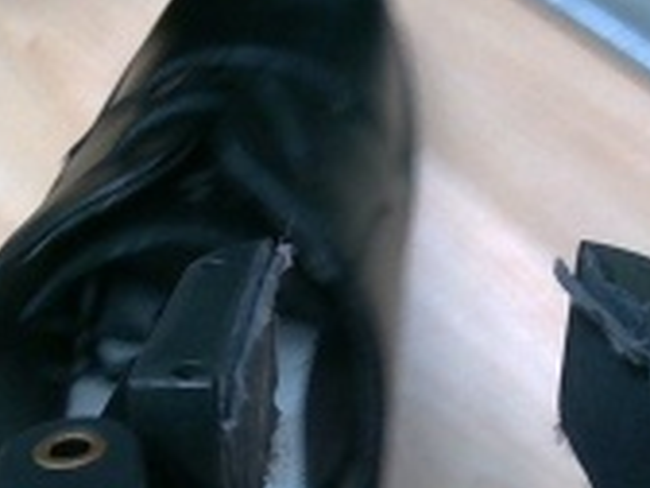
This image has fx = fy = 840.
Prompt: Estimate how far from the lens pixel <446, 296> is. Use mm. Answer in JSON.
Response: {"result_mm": 250}

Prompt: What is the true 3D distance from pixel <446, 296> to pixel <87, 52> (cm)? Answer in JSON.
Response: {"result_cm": 15.7}

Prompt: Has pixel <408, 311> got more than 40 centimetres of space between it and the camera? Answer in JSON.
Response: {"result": false}

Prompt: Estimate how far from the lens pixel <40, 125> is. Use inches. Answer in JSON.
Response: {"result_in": 11.2}

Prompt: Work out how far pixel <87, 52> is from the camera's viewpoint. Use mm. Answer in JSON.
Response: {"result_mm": 304}

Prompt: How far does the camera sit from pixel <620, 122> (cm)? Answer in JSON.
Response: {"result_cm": 28.8}

